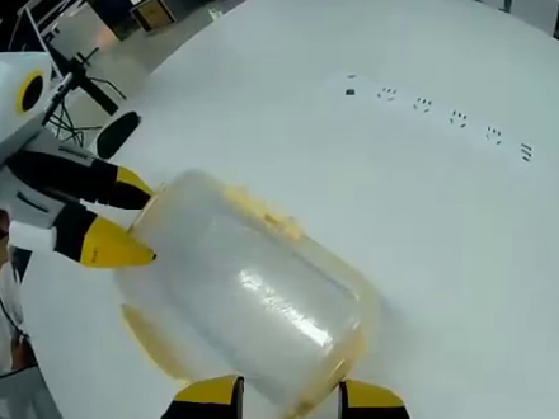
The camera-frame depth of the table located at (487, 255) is 0.165 m.
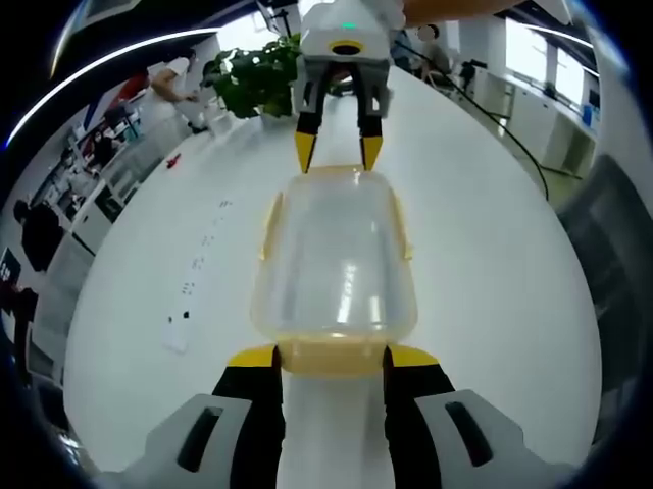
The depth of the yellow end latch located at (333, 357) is 0.108 m.
